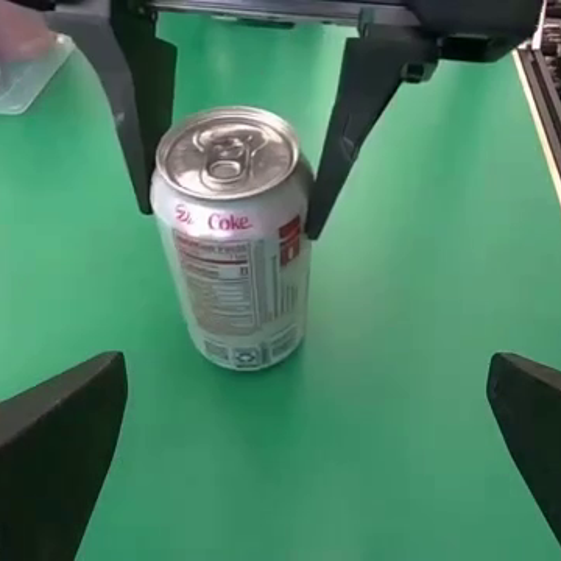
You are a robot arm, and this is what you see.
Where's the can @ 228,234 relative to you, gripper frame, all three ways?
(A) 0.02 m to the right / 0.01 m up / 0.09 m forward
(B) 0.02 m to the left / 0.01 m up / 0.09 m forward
B

